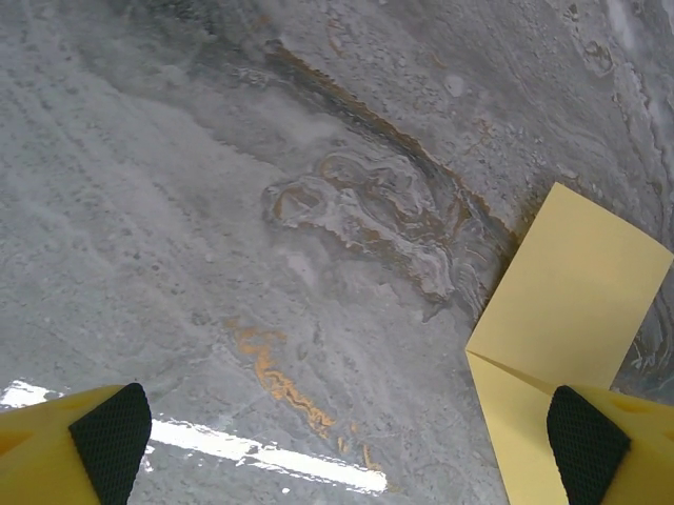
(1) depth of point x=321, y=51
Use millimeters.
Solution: 180
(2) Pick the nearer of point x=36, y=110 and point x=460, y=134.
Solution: point x=36, y=110
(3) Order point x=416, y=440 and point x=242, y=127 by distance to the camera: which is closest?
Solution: point x=242, y=127
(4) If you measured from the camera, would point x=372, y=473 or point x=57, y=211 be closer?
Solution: point x=57, y=211
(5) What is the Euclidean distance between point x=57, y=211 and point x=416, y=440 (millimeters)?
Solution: 193
